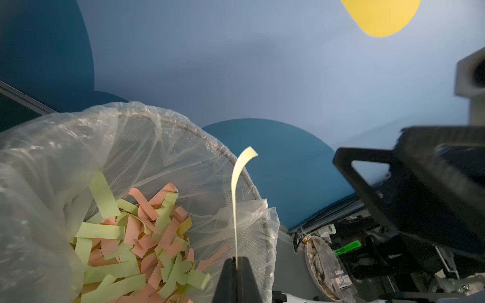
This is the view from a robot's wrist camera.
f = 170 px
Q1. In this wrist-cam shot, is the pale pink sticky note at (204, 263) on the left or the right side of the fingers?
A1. left

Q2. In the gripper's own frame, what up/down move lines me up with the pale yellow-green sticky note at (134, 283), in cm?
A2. down by 16.5 cm

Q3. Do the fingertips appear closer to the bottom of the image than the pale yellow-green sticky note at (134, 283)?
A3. no

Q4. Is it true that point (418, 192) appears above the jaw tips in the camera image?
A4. yes

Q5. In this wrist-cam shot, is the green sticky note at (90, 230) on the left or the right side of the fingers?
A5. left

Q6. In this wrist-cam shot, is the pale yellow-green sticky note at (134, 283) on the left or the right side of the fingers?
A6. left

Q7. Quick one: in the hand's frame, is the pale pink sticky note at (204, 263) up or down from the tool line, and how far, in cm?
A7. down by 18.4 cm

